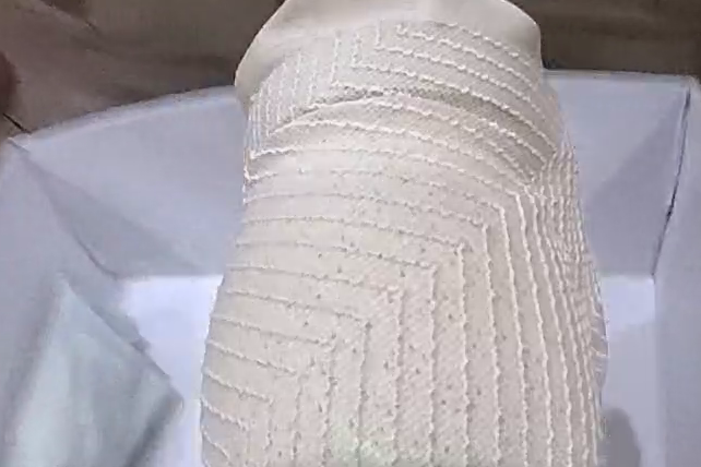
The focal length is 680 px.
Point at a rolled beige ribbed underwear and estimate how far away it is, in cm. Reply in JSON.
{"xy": [404, 370], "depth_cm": 8.0}
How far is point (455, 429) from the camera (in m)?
0.08
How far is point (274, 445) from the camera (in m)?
0.08
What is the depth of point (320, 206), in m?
0.09
